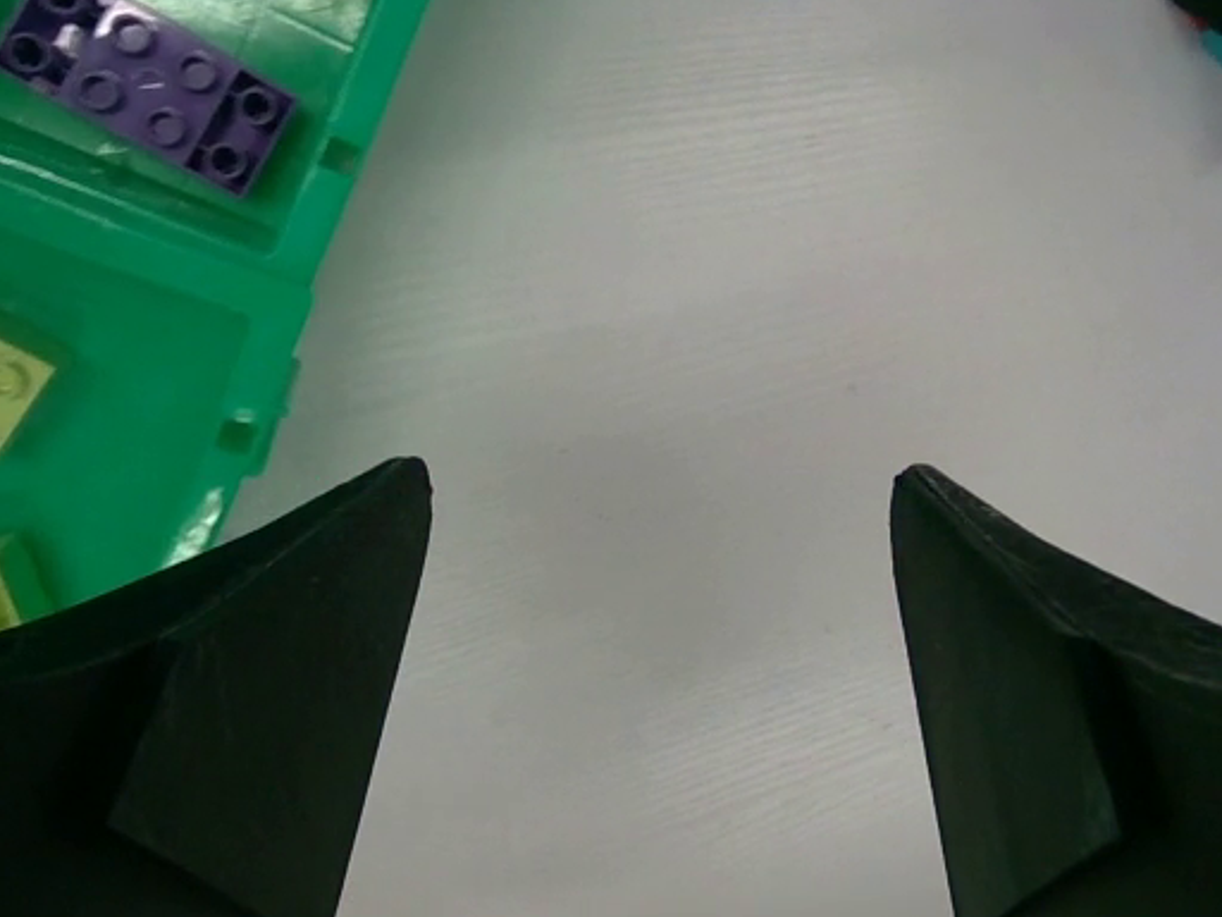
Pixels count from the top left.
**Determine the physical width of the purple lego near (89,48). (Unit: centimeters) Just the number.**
3.1

